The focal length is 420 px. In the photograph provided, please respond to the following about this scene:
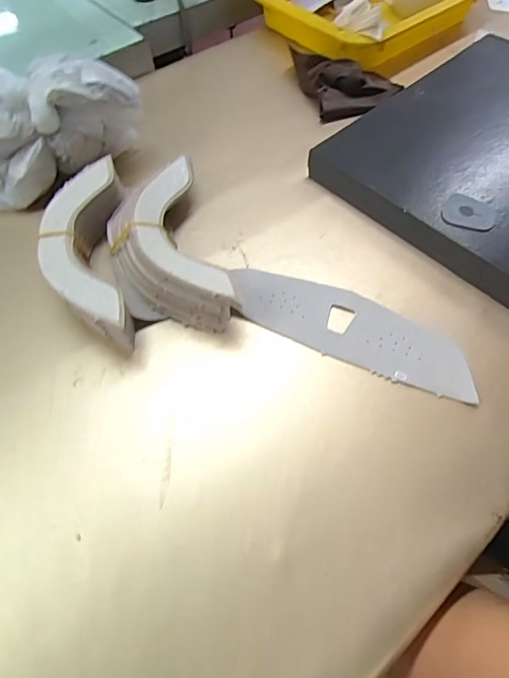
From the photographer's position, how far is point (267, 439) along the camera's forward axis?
274mm

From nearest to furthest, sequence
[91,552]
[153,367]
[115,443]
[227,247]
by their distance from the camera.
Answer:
[91,552] → [115,443] → [153,367] → [227,247]

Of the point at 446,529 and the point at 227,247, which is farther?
the point at 227,247

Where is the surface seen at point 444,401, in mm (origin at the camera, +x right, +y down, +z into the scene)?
(124, 41, 276)

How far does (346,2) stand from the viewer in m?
0.524

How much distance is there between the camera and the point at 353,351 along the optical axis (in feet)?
0.962

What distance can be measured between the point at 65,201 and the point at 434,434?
307 millimetres

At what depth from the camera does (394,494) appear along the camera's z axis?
0.254 m

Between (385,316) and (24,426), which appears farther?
(385,316)

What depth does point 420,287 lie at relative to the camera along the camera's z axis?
0.322 m

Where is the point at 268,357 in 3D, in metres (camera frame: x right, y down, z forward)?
(0.010, 0.013, 0.295)

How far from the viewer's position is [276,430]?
277 mm

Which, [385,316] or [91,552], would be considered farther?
[385,316]

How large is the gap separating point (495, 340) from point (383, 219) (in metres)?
0.129

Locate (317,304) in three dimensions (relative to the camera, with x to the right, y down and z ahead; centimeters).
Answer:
(4.7, -2.6, 31.3)

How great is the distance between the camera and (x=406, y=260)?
1.111 ft

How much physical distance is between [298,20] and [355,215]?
0.262 m

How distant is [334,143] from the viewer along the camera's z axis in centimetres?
37.1

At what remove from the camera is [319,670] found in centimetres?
20.7

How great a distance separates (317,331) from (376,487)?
109 millimetres

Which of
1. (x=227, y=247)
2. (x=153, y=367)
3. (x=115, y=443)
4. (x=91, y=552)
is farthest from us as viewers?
(x=227, y=247)

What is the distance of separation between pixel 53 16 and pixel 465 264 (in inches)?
21.86

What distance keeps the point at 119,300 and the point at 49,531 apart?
5.51 inches
